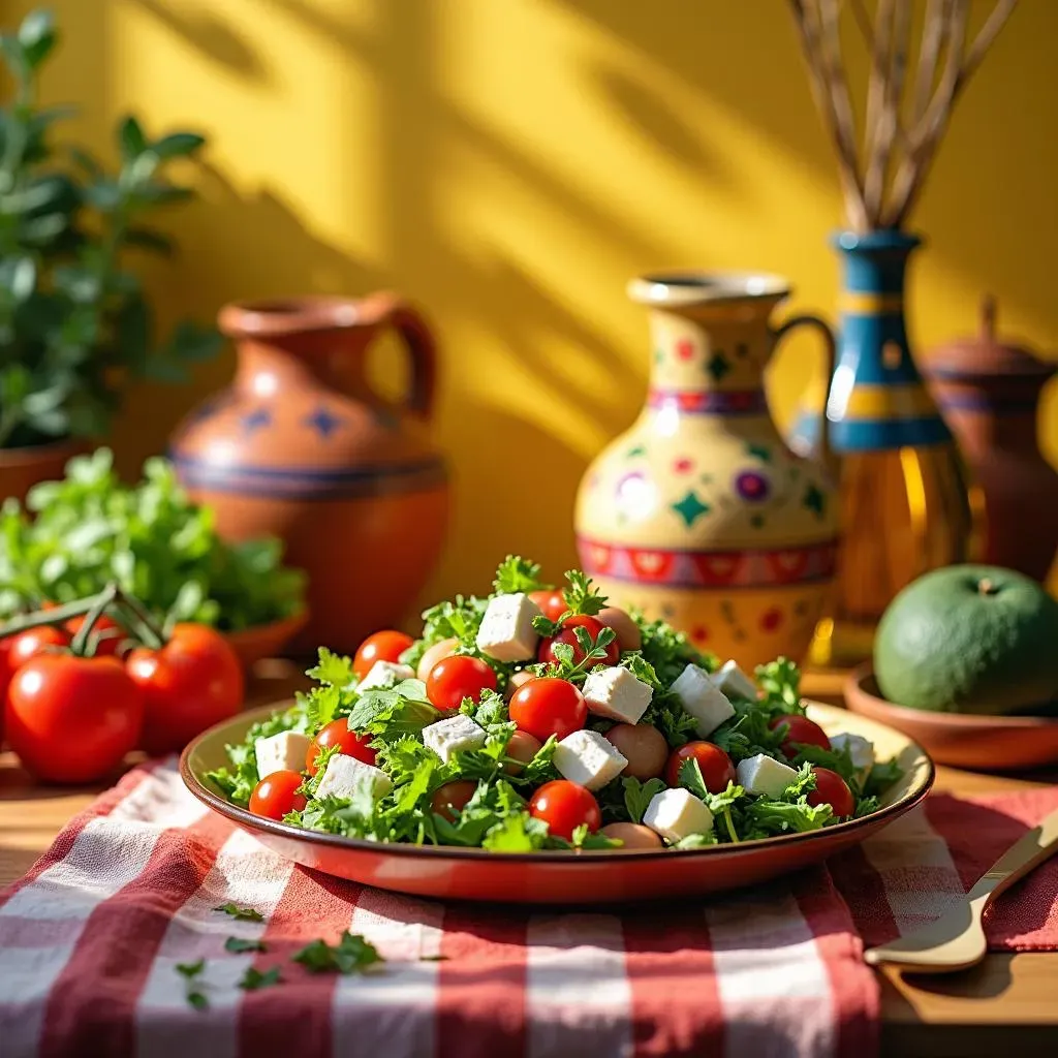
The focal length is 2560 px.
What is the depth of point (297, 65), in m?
1.504
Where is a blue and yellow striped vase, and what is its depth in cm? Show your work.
Position in the image: (883, 449)
Edges: (868, 653), (880, 230)
Size in pixels = √((880 − 868)² + (653 − 230)²) = 423 px
Physical size ≈ 22.2 cm
Distance from the camera = focal length × physical size ÷ size in pixels = 2560 × 22.2 ÷ 423 = 134.4 cm
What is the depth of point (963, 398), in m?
1.410
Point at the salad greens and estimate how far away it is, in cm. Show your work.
Position in the image: (520, 774)
Edges: (228, 747), (895, 768)
Size in pixels = √((895 − 228)² + (768 − 747)²) = 667 px
Physical size ≈ 25.9 cm
Distance from the camera = focal length × physical size ÷ size in pixels = 2560 × 25.9 ÷ 667 = 99.4 cm
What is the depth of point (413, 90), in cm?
150.9
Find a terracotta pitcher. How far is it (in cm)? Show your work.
Position in the image: (713, 479)
Edges: (697, 276), (725, 657)
Size in pixels = √((725 − 697)² + (657 − 276)²) = 382 px
Physical size ≈ 18.9 cm
Distance from the camera = focal length × physical size ÷ size in pixels = 2560 × 18.9 ÷ 382 = 126.7 cm
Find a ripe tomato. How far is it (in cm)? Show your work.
Position in the image: (73, 716)
Edges: (6, 719), (142, 713)
Size in pixels = √((142 − 6)² + (719 − 713)²) = 136 px
Physical size ≈ 6.1 cm
Distance from the camera = focal length × physical size ÷ size in pixels = 2560 × 6.1 ÷ 136 = 114.8 cm
